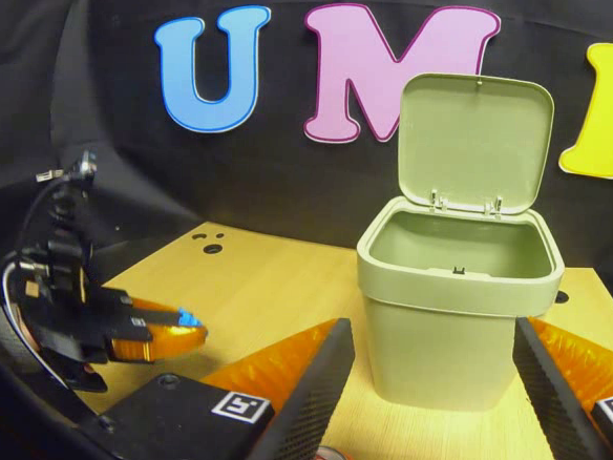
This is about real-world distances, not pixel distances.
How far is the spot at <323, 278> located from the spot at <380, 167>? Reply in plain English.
The estimated distance from the spot at <380, 167> to the spot at <323, 278> is 28.6 cm.
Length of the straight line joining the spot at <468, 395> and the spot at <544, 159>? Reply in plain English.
The spot at <544, 159> lies at a distance from the spot at <468, 395> of about 34.4 cm.
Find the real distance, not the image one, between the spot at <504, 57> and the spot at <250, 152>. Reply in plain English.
A string stretched from the spot at <504, 57> to the spot at <250, 152> would measure 56.4 cm.
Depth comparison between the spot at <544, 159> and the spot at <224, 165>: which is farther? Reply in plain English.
Between the spot at <544, 159> and the spot at <224, 165>, the more distant from the lens is the spot at <224, 165>.
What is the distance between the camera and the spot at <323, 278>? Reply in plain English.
From where the picture was taken, the spot at <323, 278> is about 71.2 cm away.
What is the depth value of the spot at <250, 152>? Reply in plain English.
The distance from the camera to the spot at <250, 152> is 74.2 cm.
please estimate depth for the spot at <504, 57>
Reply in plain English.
The distance from the camera to the spot at <504, 57> is 41.2 cm.
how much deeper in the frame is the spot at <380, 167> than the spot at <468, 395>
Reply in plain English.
The depth gap between the spot at <468, 395> and the farther spot at <380, 167> is 31.3 cm.
